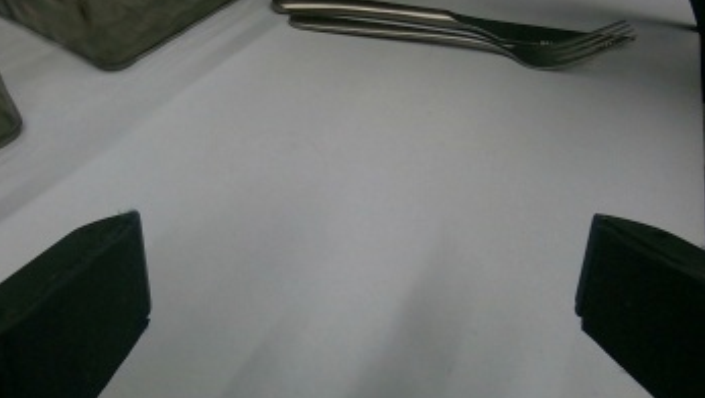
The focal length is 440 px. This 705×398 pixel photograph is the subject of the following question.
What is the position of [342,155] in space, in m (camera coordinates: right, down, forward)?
(-0.005, -0.019, 0.195)

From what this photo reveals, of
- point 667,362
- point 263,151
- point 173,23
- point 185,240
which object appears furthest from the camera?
point 173,23

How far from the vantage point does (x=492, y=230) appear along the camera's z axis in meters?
0.18

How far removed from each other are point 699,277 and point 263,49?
21.4cm

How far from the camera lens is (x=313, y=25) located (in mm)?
249

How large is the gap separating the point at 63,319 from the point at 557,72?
0.28 metres

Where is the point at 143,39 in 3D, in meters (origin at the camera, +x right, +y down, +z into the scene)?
(-0.100, -0.076, 0.204)

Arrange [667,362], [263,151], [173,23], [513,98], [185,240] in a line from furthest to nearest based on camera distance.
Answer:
[513,98] → [173,23] → [263,151] → [185,240] → [667,362]

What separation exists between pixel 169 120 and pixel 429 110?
12.4 centimetres

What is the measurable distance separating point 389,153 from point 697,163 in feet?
0.53

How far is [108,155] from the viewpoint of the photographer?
17.2 cm

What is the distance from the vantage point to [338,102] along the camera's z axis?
0.708 feet

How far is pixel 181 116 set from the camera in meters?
0.19

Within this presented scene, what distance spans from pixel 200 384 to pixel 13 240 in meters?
0.08

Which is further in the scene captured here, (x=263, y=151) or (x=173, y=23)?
(x=173, y=23)

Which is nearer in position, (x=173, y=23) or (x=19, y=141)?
(x=19, y=141)

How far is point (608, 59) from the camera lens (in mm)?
285

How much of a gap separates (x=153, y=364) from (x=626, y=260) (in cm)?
12.3

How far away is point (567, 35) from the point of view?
0.932ft

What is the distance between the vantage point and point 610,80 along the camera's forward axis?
0.27 metres

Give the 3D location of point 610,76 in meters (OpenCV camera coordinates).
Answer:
(0.154, -0.074, 0.273)

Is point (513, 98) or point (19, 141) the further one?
point (513, 98)

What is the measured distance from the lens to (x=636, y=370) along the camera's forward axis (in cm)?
7.3
